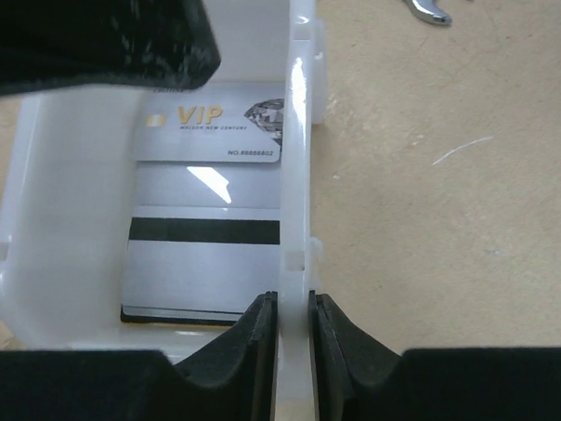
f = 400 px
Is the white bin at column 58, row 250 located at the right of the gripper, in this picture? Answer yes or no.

No

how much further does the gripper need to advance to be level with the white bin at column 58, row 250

36 mm

